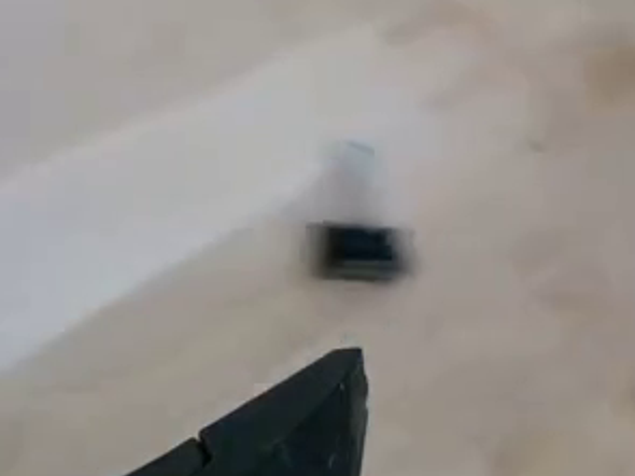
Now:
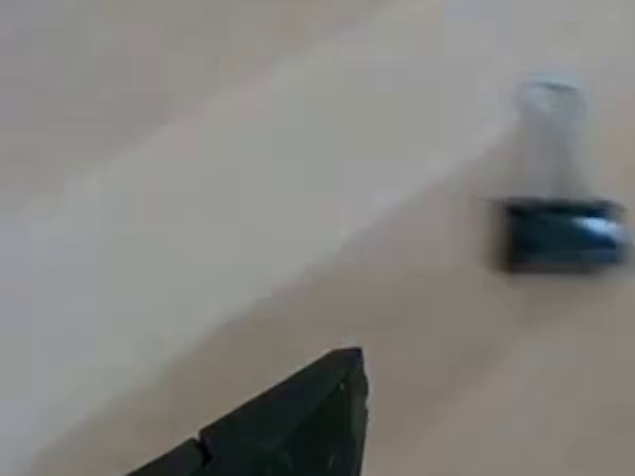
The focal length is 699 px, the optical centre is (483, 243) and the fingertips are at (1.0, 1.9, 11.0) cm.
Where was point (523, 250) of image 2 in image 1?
[339, 257]
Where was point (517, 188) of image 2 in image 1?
[328, 215]
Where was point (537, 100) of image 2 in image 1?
[342, 154]
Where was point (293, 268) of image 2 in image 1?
[155, 267]
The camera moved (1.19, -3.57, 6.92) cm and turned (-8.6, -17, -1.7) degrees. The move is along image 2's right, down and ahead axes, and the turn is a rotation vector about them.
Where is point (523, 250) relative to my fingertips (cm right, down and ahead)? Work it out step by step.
Same point in image 1: (339, 257)
Lens distortion: small
Without the rotation = (339, 257) rotated by (8.6, 17, 1.7) degrees = (550, 150)
Shift in y = 150 − 250 = -100 px
Pixels from centre = 150 − 243 = -93 px
Depth = (focal length × move down − pixels from centre × move ahead) / shift = (699 × (-3.57) − (-93) × 6.92) / (-100) = (-2495.43 − (-643.56)) / (-100) = -1851.87 / (-100) = 18.5 cm
Right of the camera = (x − centre x) × depth / focal length = (523 − 483) × 18.5 / 699 = 1.1 cm
Down from the camera = (y − centre y) × depth / focal length = (250 − 243) × 18.5 / 699 = 0.2 cm
Offset = (right, down, depth) − fingertips = (1.1, 0.2, 18.5) − (1.0, 1.9, 11.0) = (0.1, -1.7, 7.5) cm
Is that point where the fingertips would close? no
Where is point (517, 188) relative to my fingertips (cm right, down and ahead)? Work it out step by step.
Same point in image 1: (328, 215)
Lens distortion: small
Without the rotation = (328, 215) rotated by (8.6, 17, 1.7) degrees = (540, 108)
Shift in y = 108 − 188 = -80 px
Pixels from centre = 108 − 243 = -135 px
Depth = (focal length × move down − pixels from centre × move ahead) / shift = (699 × (-3.57) − (-135) × 6.92) / (-80) = (-2495.43 − (-934.2)) / (-80) = -1561.23 / (-80) = 19.5 cm
Right of the camera = (x − centre x) × depth / focal length = (517 − 483) × 19.5 / 699 = 0.9 cm
Down from the camera = (y − centre y) × depth / focal length = (188 − 243) × 19.5 / 699 = -1.5 cm
Offset = (right, down, depth) − fingertips = (0.9, -1.5, 19.5) − (1.0, 1.9, 11.0) = (-0.1, -3.4, 8.5) cm
Is that point where the fingertips would close? no
